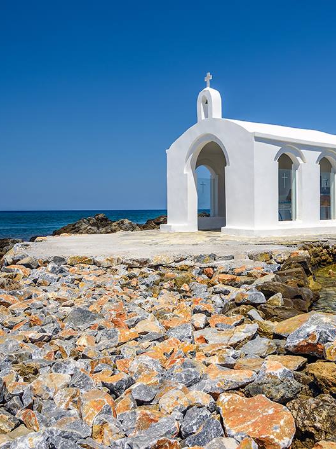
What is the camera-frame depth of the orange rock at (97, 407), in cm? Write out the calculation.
Opposite edges: (91, 389), (91, 425)
True size parallel to the image plane ≈ 28.9 cm
Size in pixels = 425 - 389 = 36 px
Focal length ≈ 430 px
Distance from the camera = focal length · true size / size in pixels = 430 · 28.9 / 36 = 345.2 cm
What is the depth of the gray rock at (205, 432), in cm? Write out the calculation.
Opposite edges: (183, 444), (221, 424)
True size parallel to the image plane ≈ 32.3 cm
Size in pixels = √((221 - 183)² + (444 - 424)²) = 43 px
Distance from the camera = focal length · true size / size in pixels = 430 · 32.3 / 43 = 323.0 cm
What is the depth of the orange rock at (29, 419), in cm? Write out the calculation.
Opposite edges: (21, 410), (39, 429)
True size parallel to the image plane ≈ 20.3 cm
Size in pixels = √((39 - 21)² + (429 - 410)²) = 26 px
Distance from the camera = focal length · true size / size in pixels = 430 · 20.3 / 26 = 335.7 cm
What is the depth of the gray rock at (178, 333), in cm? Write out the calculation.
Opposite edges: (166, 332), (194, 330)
True size parallel to the image plane ≈ 33.8 cm
Size in pixels = √((194 - 166)² + (332 - 330)²) = 28 px
Distance from the camera = focal length · true size / size in pixels = 430 · 33.8 / 28 = 519.1 cm
